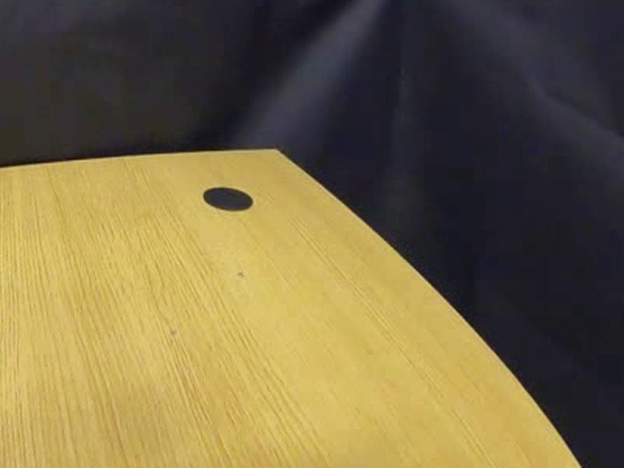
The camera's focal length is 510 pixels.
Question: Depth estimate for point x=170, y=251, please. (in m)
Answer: 0.415 m

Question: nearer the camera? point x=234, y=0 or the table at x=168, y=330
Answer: the table at x=168, y=330

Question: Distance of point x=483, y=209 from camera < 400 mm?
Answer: no

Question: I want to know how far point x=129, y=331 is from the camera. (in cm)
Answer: 31.7 cm

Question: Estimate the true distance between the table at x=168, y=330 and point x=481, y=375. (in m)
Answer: 0.251 m

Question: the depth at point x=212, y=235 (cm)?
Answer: 45.2 cm

